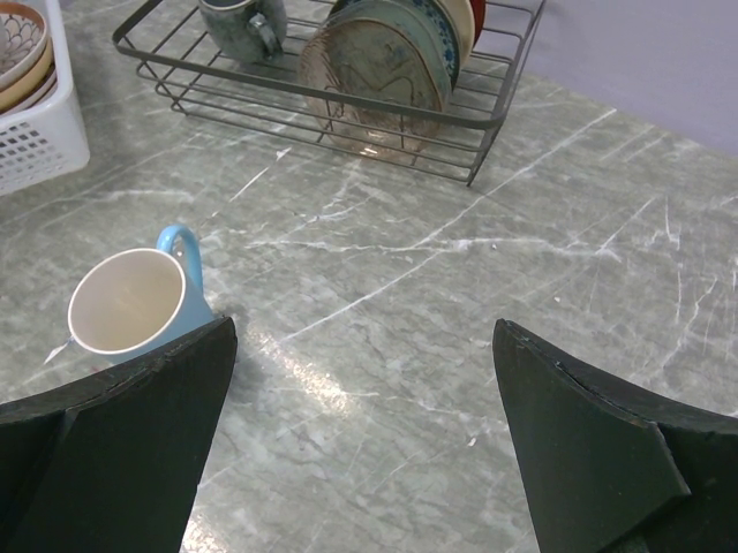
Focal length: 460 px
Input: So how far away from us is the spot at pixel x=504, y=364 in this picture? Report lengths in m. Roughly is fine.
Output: Depth: 0.14 metres.
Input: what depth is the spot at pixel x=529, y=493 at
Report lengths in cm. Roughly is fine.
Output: About 11 centimetres.
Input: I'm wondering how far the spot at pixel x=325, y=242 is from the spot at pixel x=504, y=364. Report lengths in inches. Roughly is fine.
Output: Straight line: 13 inches.
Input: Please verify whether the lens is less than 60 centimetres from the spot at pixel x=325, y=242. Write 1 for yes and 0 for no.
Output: 1
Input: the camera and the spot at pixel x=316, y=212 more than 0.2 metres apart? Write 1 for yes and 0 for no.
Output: 1
